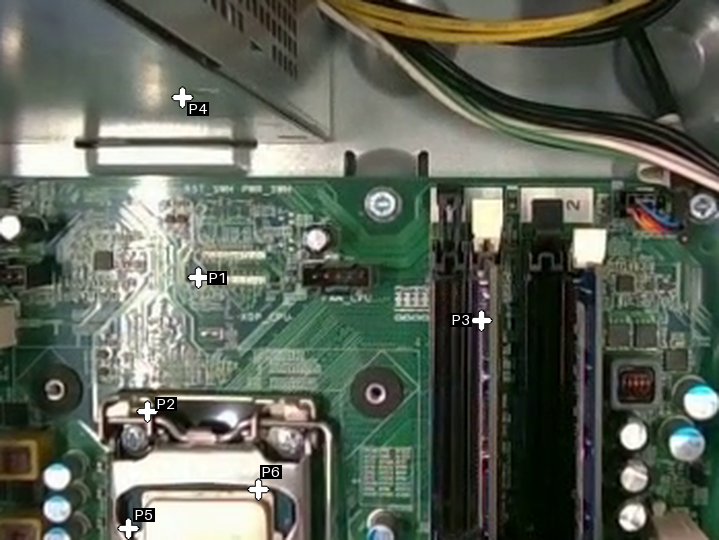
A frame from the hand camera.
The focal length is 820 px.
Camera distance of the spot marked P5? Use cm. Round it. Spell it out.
nineteen centimetres

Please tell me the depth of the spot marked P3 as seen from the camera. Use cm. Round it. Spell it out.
eighteen centimetres

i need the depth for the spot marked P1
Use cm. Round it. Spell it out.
nineteen centimetres

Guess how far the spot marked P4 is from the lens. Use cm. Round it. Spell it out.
thirteen centimetres

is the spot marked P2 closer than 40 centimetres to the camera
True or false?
true

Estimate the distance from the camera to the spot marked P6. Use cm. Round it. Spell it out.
nineteen centimetres

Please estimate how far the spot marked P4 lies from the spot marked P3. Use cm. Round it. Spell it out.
eight centimetres

